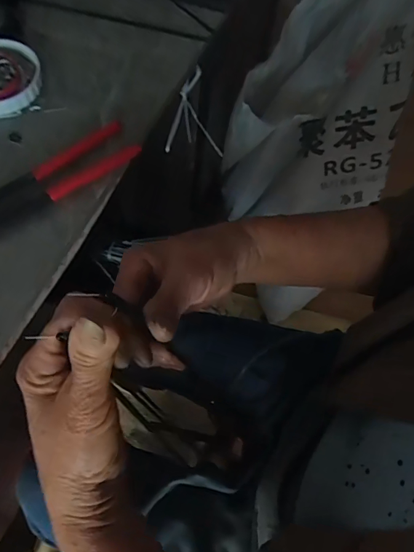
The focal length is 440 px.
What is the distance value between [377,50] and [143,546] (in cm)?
93.8

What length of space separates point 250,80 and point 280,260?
622 millimetres

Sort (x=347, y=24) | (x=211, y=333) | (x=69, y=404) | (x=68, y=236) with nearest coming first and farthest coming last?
(x=69, y=404), (x=68, y=236), (x=211, y=333), (x=347, y=24)

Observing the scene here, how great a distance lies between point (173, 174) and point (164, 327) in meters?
0.908

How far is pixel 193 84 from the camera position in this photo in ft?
2.471

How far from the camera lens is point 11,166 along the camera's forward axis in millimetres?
414

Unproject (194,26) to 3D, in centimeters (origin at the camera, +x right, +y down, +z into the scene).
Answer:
(-1.7, -27.4, 53.0)

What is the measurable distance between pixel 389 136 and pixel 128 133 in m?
0.731

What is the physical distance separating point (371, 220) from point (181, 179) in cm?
82.5

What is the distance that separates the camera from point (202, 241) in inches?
12.59

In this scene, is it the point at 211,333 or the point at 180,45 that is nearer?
the point at 180,45

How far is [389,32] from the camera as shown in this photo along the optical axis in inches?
34.38

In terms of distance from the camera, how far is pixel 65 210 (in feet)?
1.286

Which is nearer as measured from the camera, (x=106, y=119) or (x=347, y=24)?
(x=106, y=119)

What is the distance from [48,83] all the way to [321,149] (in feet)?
2.208

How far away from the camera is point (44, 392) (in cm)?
23.0

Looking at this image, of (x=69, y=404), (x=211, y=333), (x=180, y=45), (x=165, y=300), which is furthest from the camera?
(x=211, y=333)

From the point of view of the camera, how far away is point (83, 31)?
503mm

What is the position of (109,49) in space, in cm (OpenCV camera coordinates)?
(-10.5, -23.3, 49.0)

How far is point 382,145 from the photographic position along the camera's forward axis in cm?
100.4

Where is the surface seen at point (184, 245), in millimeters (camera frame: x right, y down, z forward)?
(-18, -19, 313)

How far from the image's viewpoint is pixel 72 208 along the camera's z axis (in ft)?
1.295

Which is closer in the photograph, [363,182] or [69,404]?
[69,404]
